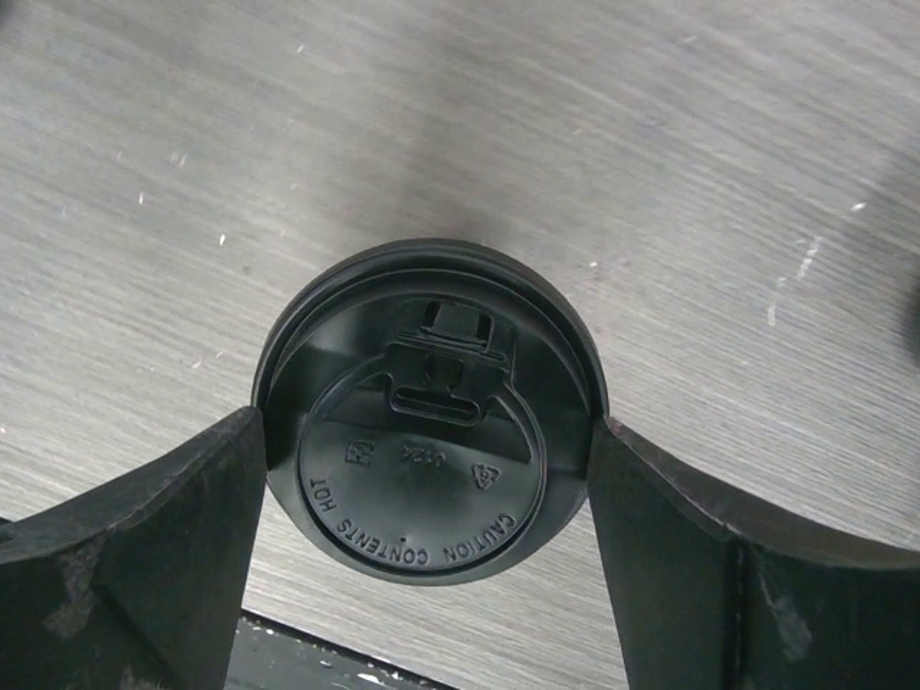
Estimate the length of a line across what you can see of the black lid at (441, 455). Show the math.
Physical size ≈ 8.5 cm
Edge pixels: (398, 242), (467, 580)
Apparent size = √((467 - 398)² + (580 - 242)²) = 345 px
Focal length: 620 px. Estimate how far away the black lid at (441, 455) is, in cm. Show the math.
Depth = focal length × physical size / apparent size = 620 × 8.5 / 345 = 15.3 cm
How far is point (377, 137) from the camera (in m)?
0.235
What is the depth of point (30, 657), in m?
0.062
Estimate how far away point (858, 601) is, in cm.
5.3
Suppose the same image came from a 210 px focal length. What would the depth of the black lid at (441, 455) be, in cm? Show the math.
Depth = focal length × physical size / apparent size = 210 × 8.5 / 345 = 5.2 cm
